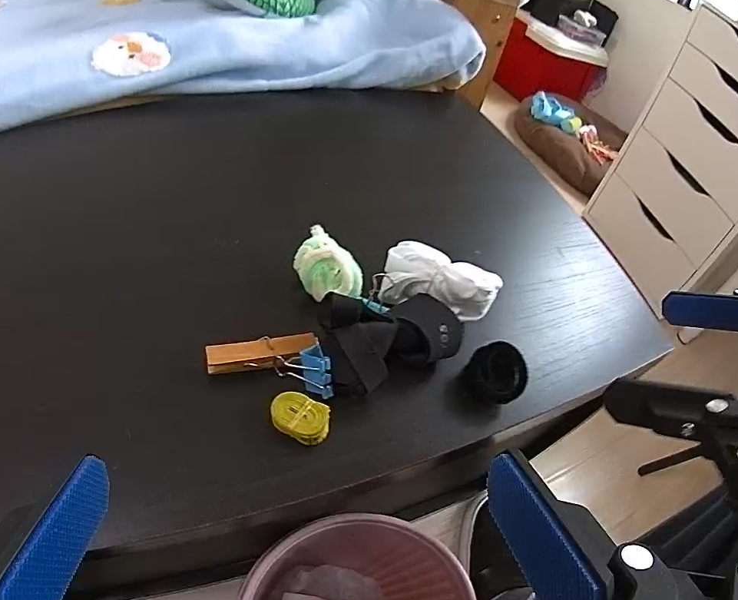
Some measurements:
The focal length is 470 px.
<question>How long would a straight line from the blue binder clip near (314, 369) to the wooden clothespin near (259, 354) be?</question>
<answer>about 0.032 m</answer>
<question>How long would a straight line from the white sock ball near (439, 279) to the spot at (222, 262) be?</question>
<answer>about 0.136 m</answer>
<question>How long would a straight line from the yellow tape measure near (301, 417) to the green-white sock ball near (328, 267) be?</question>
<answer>about 0.089 m</answer>
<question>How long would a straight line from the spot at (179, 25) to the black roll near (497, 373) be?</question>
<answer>about 0.465 m</answer>
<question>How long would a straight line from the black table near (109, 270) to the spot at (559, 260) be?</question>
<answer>about 0.345 m</answer>
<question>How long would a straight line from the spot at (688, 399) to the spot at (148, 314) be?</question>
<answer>about 0.270 m</answer>
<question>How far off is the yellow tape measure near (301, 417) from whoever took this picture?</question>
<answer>about 0.223 m</answer>
